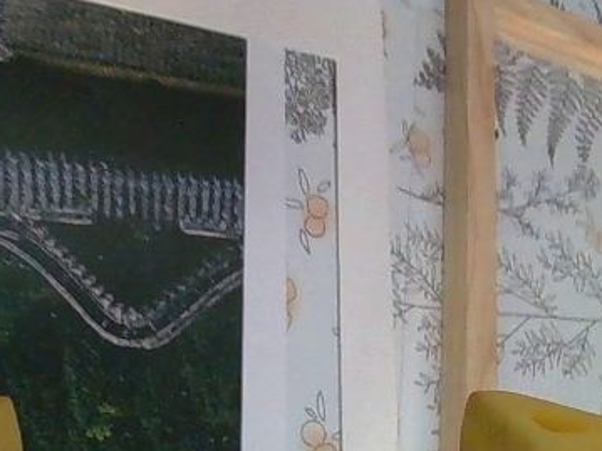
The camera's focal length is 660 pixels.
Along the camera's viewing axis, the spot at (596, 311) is 12.5in out.
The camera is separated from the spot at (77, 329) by 7.9in.
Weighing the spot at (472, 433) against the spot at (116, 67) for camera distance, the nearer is the spot at (472, 433).
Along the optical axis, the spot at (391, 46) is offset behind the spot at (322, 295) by 1.6in.
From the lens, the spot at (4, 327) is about 7.5in away.
